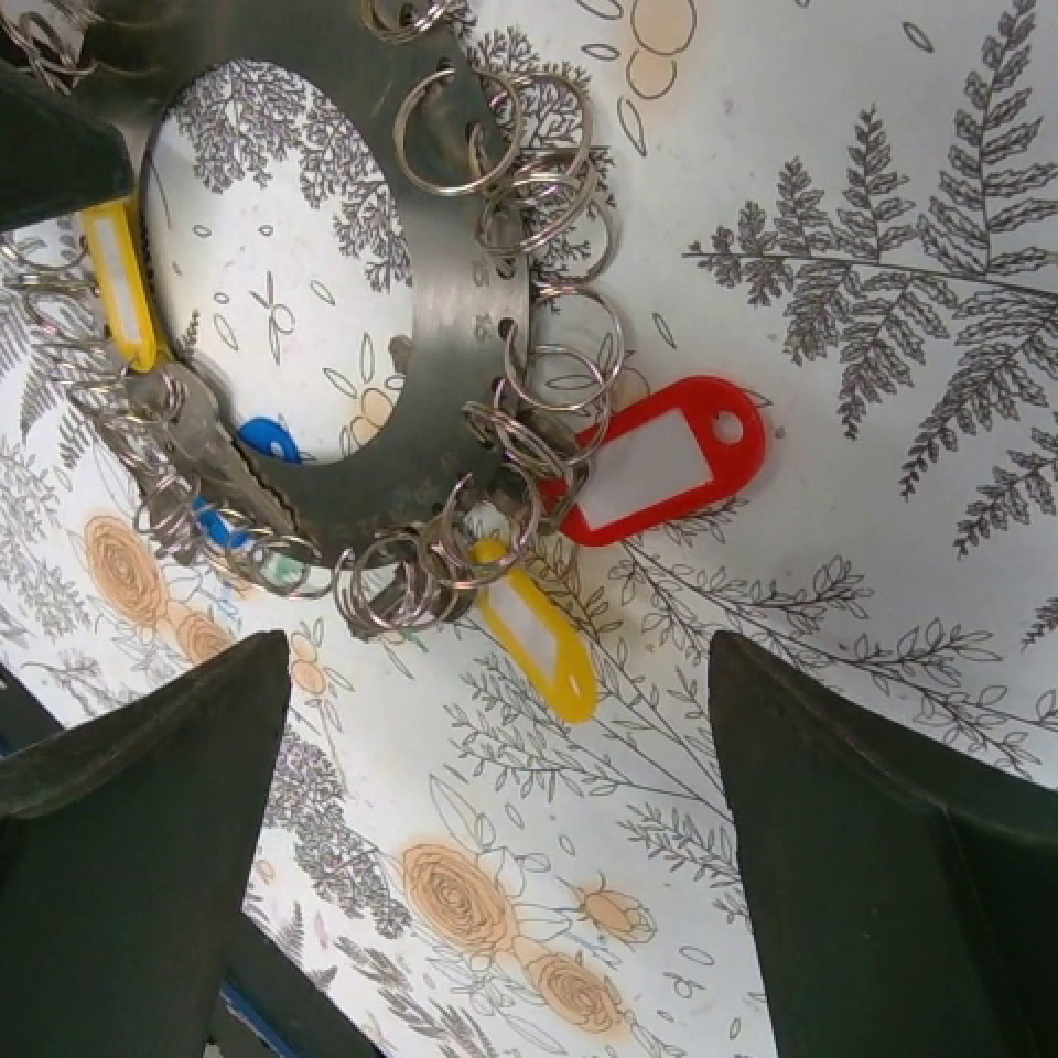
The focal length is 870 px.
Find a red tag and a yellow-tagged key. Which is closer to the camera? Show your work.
Red tag: pixel (675, 457), depth: about 15.9 cm
Yellow-tagged key: pixel (525, 618), depth: about 18.2 cm
Comparison: 15.9 < 18.2
Closer to the camera: red tag
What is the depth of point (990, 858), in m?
0.062
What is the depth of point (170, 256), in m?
0.211
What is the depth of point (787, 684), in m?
0.114
